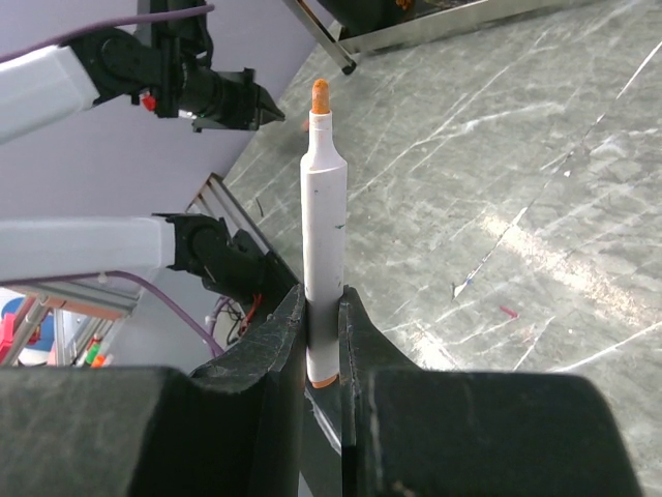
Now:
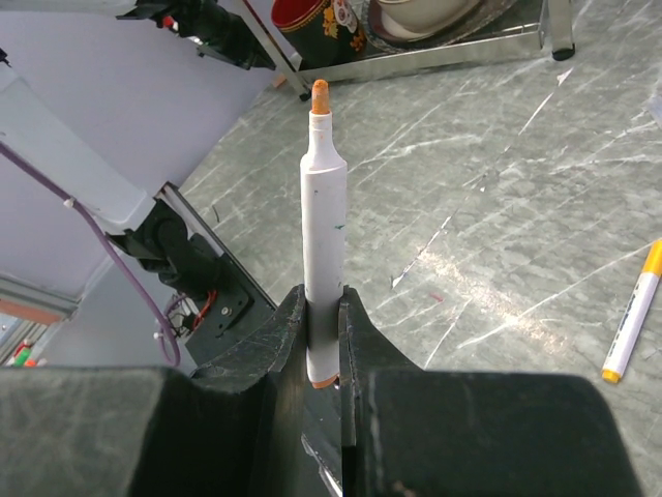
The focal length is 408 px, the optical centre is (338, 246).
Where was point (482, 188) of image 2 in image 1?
[567, 172]
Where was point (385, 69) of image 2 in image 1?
[438, 29]
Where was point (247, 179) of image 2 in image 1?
[290, 168]
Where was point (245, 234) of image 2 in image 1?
[289, 230]
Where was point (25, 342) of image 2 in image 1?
[95, 336]
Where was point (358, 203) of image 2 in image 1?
[411, 193]
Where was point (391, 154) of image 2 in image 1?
[449, 133]
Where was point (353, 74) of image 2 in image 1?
[400, 38]
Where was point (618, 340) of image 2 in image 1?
out of view
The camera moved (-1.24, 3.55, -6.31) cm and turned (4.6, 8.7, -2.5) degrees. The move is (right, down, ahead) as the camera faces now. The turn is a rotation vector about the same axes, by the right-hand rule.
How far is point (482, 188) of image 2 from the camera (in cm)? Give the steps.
In image 1: (567, 172)
Lens distortion: small
Without the rotation = (567, 172) rotated by (-4.6, -8.7, 2.5) degrees = (492, 217)
Disparity in y = 217 - 188 = 29 px
Pixels from centre = 217 - 246 = -29 px
Depth = (focal length · move down - pixels from centre · move ahead) / disparity = (408 · 3.55 - (-29) · (-6.31)) / 29 = (1448.4 - 182.99) / 29 = 1265.41 / 29 = 43.6 cm
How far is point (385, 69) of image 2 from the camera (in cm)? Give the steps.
In image 1: (438, 29)
Lens distortion: small
Without the rotation = (438, 29) rotated by (-4.6, -8.7, 2.5) degrees = (380, 77)
Disparity in y = 77 - 69 = 8 px, too small to triangulate
Depth by eye ≈ 58.8 cm
